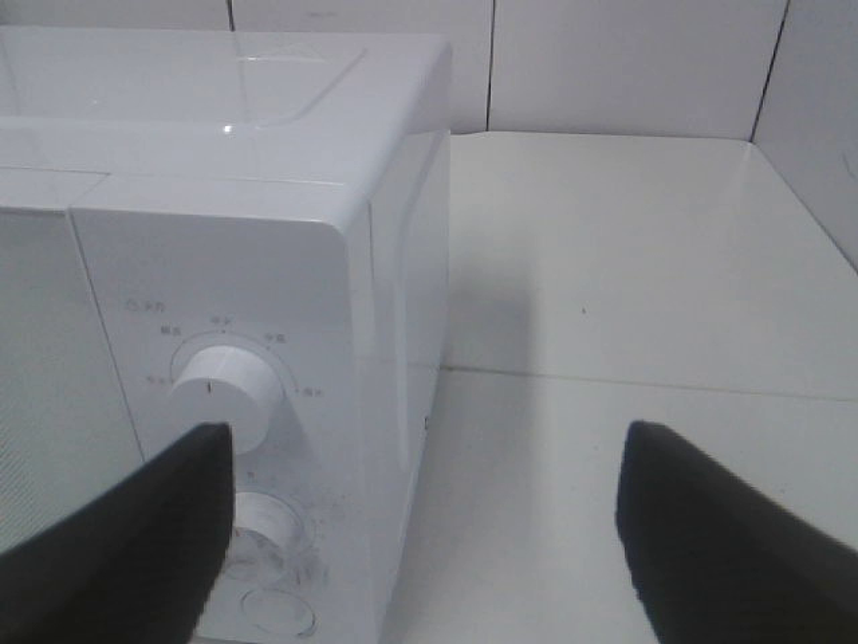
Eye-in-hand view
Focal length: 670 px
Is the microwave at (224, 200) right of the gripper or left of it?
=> Left.
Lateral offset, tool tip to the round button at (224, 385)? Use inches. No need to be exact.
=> 3 inches left.
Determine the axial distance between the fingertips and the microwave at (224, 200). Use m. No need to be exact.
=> About 0.12 meters.
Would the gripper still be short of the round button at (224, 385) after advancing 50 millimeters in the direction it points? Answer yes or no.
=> Yes.
